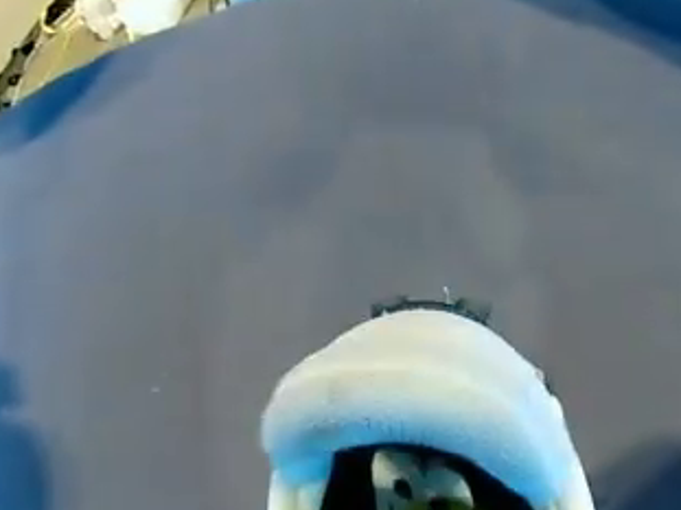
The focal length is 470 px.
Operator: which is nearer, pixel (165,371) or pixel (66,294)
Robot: pixel (165,371)
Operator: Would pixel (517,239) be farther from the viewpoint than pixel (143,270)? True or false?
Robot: false
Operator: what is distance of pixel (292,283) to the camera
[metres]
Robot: 0.196 meters
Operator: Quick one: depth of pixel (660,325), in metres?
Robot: 0.155 meters
